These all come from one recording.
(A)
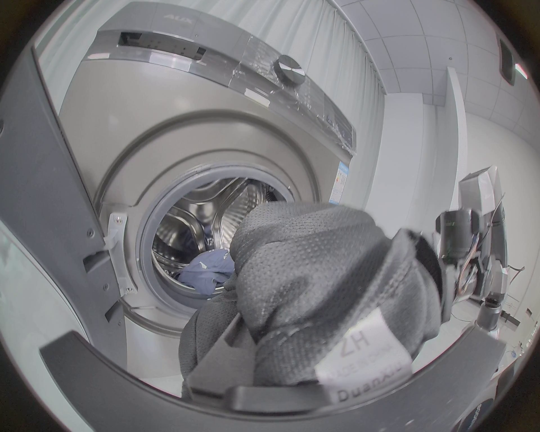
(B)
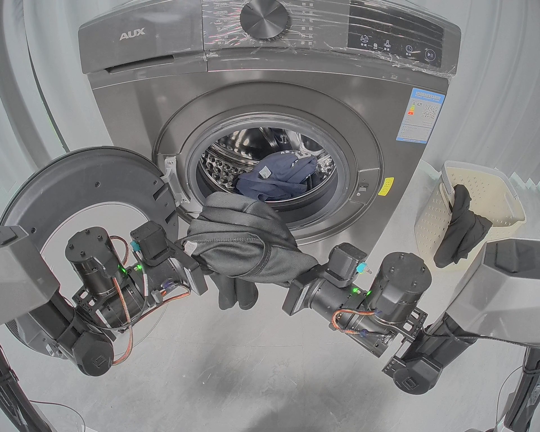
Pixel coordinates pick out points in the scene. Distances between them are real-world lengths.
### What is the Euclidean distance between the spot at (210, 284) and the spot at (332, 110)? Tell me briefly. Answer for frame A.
My estimate is 50.4 centimeters.

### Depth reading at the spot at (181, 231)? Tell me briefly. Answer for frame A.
The camera is 44.0 centimeters from the spot at (181, 231).

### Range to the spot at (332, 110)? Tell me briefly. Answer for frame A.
The spot at (332, 110) sits about 27.8 centimeters away.

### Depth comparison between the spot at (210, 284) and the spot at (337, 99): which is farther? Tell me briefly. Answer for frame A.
It's the spot at (337, 99).

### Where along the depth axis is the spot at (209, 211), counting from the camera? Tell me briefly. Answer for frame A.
The spot at (209, 211) sits about 47.8 centimeters away.

